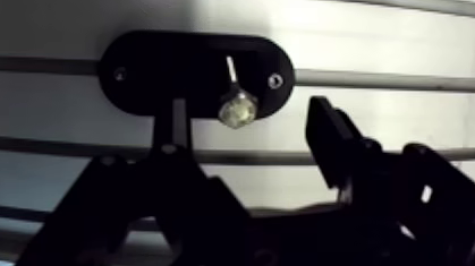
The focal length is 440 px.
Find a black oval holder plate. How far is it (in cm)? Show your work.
Location: (160, 66)
Edge pixels: (97, 71), (293, 80)
Size in the image = √((293 - 97)² + (80 - 71)²) = 196 px
Actual size ≈ 10.4 cm
Distance = focal length · actual size / size in the image = 440 · 10.4 / 196 = 23.3 cm
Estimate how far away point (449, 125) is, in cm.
24.6
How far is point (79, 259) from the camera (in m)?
0.090
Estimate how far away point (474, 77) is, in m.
0.238
